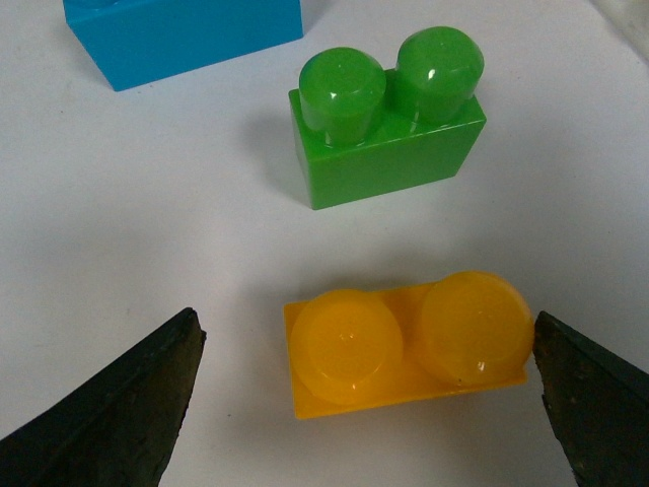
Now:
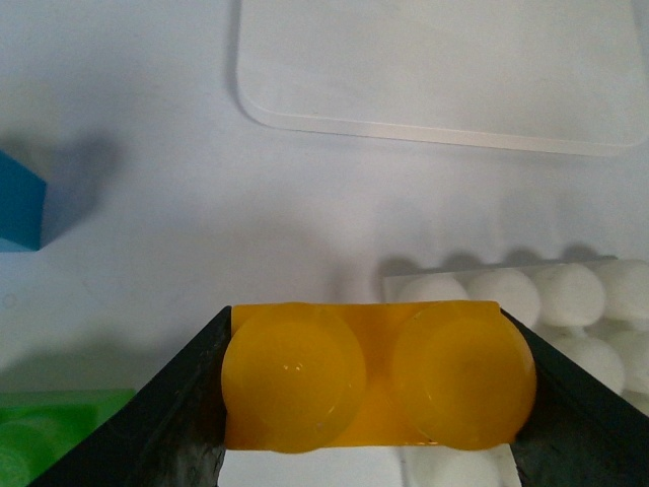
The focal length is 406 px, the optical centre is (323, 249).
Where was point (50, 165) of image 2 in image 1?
out of view
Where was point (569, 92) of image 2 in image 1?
out of view
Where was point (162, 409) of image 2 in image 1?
on the gripper
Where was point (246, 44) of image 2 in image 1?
out of view
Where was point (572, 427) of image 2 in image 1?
on the gripper
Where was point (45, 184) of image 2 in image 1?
out of view
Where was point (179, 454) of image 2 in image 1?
on the gripper
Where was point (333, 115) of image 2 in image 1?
out of view
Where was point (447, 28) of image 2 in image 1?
out of view
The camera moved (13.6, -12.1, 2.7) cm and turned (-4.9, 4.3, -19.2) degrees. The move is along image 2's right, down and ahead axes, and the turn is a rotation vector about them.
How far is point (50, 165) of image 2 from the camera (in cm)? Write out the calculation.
In image 1: out of view, so can't triangulate
Depth ≈ 17.4 cm
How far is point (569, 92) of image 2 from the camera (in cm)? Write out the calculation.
In image 1: out of view, so can't triangulate
Depth ≈ 21.3 cm
